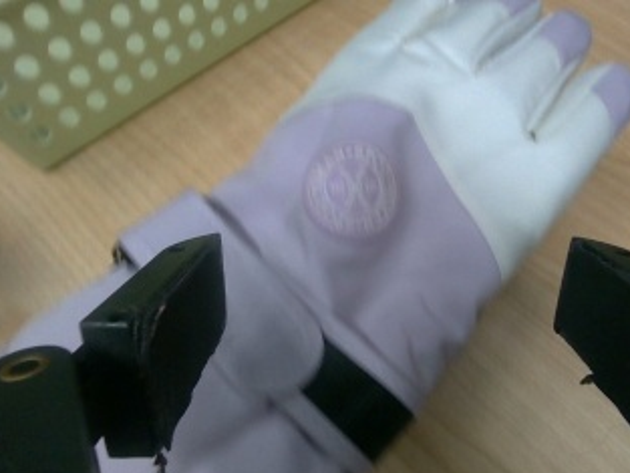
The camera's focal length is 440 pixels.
**Is the round embossed badge at column 353, row 186 too wide to grasp if the fingers open to 6.3 cm? True or false?**
False

**The spot occupied by the round embossed badge at column 353, row 186 is where the glove at column 417, row 172 needs to end up; what move in the camera's left/right, up/down and forward/back directions gets it there? In cm, please. Positive means right and up and forward.**
-2.0, -0.5, -0.9

